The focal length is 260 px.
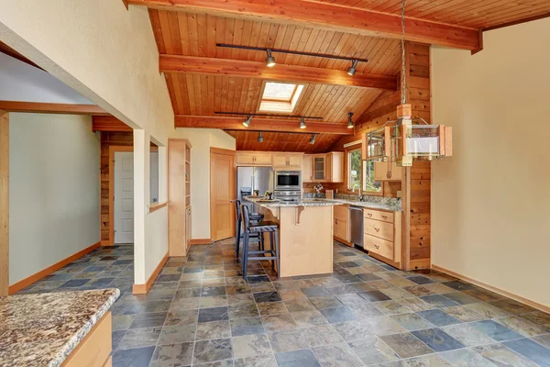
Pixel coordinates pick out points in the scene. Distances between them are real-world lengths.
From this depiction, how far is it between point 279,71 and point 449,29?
7.34 feet

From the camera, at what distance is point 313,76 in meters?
4.12

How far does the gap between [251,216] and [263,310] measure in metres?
1.98

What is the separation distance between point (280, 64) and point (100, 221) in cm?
450

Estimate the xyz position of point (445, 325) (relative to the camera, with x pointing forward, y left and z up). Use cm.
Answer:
(227, -152, -126)

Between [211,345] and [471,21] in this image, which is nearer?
[211,345]

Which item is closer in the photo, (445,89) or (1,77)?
(1,77)

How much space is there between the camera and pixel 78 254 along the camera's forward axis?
425 centimetres

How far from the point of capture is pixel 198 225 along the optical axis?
5.32 m

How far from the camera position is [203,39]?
11.6 ft

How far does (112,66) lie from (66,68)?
2.45 feet

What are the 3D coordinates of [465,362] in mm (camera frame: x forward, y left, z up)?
(1799, -1339, -1262)

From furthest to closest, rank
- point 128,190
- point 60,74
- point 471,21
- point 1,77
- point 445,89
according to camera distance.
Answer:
point 128,190, point 445,89, point 471,21, point 1,77, point 60,74

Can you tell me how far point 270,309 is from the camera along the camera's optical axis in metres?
2.55

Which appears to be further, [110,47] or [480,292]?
[480,292]

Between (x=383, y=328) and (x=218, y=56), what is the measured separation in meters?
3.98

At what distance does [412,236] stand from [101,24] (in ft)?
14.0

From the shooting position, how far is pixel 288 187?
631 centimetres

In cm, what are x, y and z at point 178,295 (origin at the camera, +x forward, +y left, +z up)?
(287, 109, -126)

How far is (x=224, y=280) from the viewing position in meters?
3.33

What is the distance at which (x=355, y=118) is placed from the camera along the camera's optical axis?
566cm

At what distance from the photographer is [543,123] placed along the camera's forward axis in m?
2.52

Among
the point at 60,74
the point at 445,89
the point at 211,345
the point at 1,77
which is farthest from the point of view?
the point at 445,89
